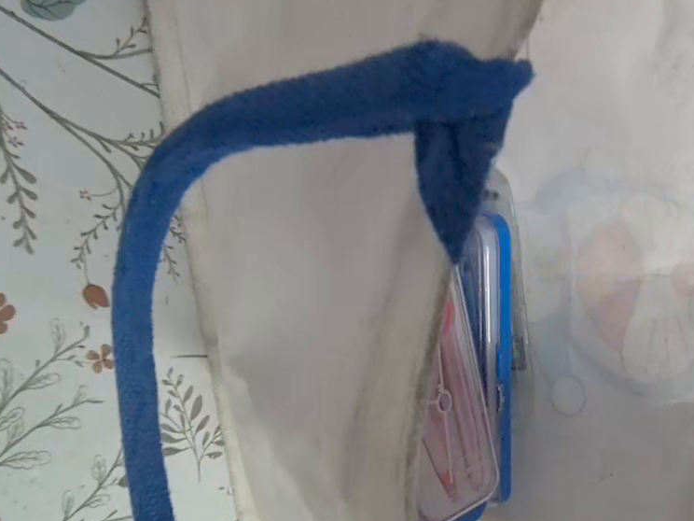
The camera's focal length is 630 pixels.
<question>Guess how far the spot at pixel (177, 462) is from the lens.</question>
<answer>31.8 centimeters</answer>
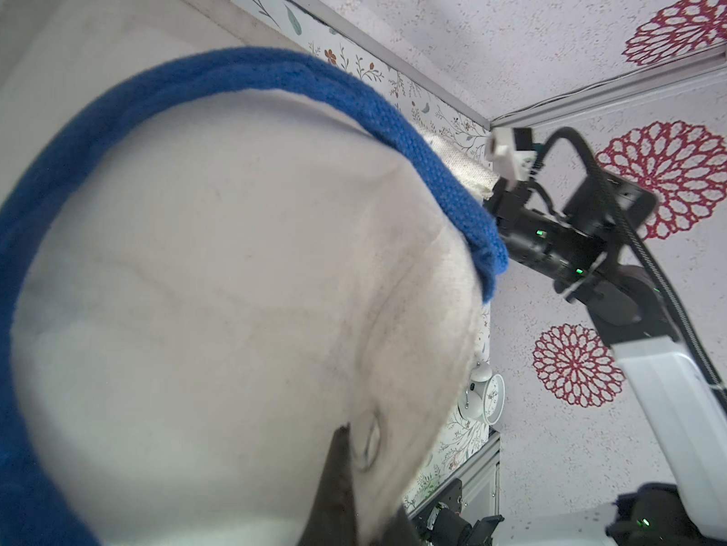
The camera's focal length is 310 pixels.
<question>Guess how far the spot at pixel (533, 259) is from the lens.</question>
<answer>33.5 centimeters</answer>
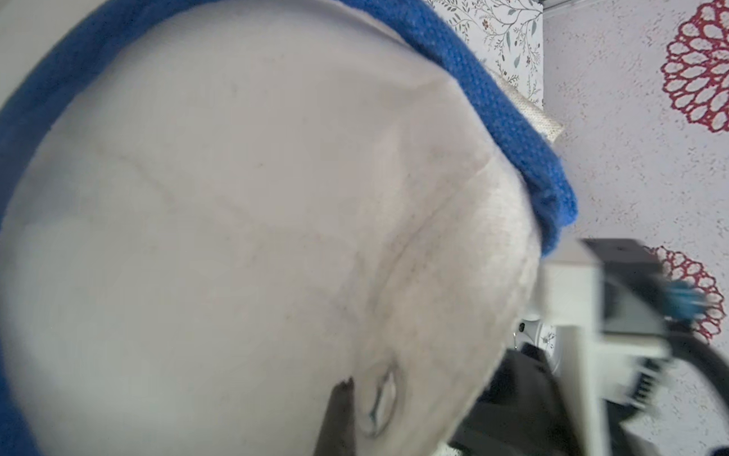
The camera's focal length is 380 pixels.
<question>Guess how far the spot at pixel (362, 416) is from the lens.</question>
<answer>8.7 centimeters</answer>
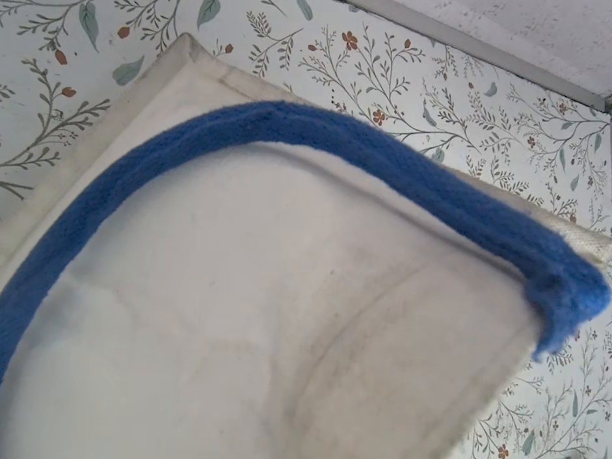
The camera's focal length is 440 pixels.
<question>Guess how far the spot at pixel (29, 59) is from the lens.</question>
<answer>31.6 centimeters</answer>
